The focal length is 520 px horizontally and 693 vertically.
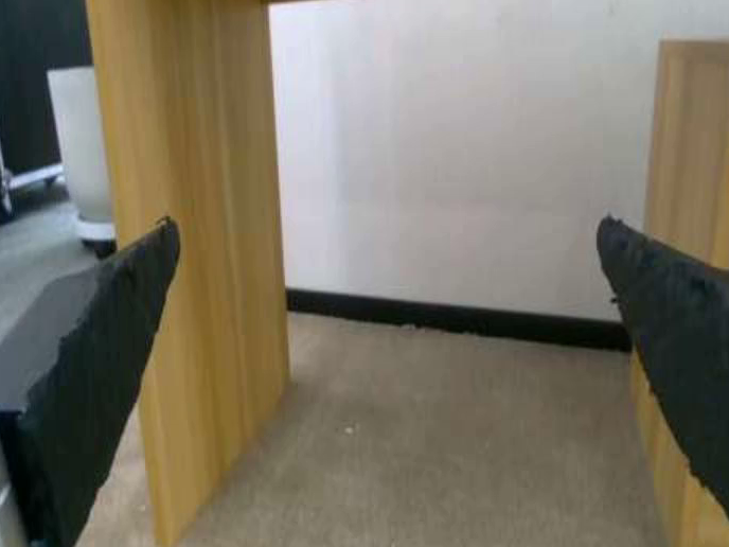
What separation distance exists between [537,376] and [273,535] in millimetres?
572

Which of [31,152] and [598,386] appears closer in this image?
[598,386]

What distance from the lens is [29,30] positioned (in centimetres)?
224.7

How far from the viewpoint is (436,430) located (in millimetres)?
916

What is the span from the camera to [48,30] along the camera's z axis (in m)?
2.35

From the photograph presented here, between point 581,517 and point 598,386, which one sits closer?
point 581,517

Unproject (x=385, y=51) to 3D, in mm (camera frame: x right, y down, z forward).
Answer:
(42, -364, 1112)

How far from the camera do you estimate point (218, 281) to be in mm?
790

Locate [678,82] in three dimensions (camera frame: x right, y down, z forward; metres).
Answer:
(0.418, -0.192, 0.691)

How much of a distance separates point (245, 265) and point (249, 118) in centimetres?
18.4

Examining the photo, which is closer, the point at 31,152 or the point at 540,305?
the point at 540,305

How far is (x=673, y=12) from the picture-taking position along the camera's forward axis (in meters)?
0.93

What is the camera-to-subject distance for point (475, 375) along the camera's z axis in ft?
3.45

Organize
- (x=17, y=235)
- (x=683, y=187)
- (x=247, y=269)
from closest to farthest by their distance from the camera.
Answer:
(x=683, y=187)
(x=247, y=269)
(x=17, y=235)

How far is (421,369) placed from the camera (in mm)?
1085

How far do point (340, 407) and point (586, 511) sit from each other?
43.8cm

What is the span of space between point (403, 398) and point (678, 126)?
56.6 centimetres

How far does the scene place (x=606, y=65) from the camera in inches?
38.98

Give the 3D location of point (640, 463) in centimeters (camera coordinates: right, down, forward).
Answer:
(42.6, 22.0, 82.2)

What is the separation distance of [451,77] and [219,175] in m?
0.55

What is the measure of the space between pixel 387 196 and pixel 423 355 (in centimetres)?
28.2

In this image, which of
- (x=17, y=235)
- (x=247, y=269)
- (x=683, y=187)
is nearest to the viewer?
(x=683, y=187)

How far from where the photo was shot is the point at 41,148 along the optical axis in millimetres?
2354
